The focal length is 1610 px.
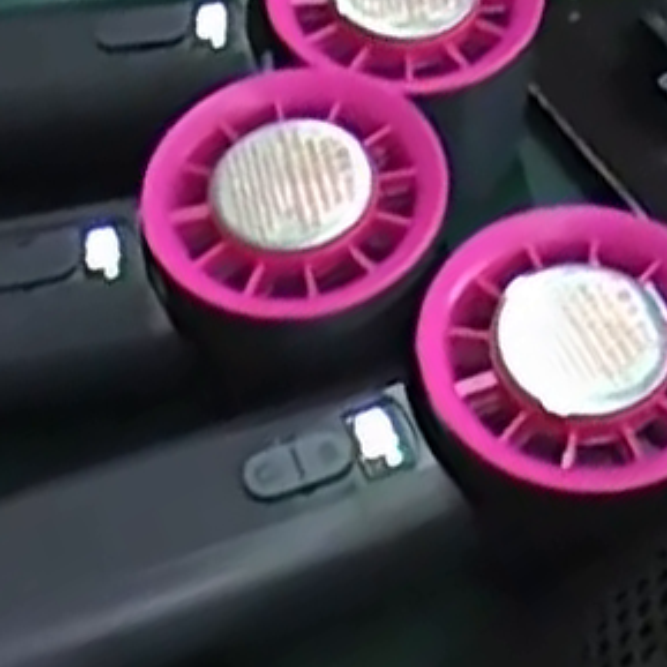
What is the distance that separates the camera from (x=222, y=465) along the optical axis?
29.0 centimetres

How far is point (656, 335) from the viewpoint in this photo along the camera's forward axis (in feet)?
0.94

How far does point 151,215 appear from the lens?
30.6 cm

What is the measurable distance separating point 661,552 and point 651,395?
0.03m

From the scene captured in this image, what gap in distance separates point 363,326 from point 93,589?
6.7 cm

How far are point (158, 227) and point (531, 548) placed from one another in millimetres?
91

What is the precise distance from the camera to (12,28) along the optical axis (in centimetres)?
34.8

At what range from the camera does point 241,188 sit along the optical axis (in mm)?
304

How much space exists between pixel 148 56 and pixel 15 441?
0.286 ft

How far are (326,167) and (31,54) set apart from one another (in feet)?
0.27

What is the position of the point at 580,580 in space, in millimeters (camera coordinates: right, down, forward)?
(43, 43, 289)

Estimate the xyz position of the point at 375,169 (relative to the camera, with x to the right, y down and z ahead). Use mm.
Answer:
(8, -31, 307)

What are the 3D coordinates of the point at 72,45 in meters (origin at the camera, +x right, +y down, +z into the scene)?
(-0.057, -0.063, 0.346)

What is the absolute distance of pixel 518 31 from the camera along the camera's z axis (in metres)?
0.33

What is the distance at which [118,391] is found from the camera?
321mm

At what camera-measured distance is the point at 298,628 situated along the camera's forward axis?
0.981 feet

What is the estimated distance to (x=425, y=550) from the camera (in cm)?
29.6

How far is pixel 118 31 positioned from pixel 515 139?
9.3 centimetres
